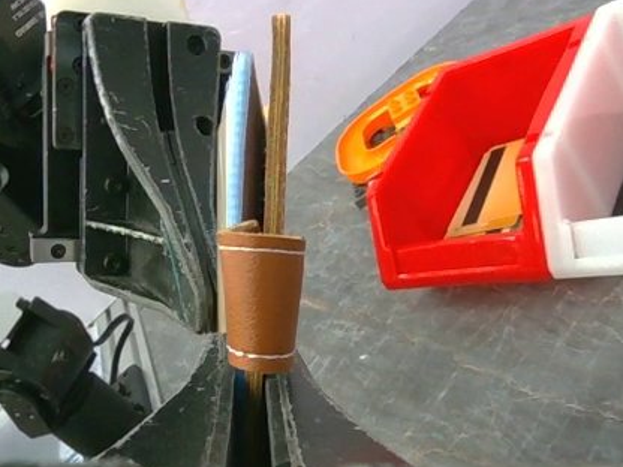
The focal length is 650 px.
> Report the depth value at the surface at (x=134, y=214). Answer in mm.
~235 millimeters.
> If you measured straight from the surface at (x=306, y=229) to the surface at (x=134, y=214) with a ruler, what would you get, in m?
~0.414 meters.
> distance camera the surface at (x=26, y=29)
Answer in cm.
~29.3 centimeters.
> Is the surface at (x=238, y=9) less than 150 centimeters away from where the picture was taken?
Yes.
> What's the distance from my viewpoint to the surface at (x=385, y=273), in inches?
~17.3 inches.
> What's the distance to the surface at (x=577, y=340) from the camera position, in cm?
~35.3 centimeters.
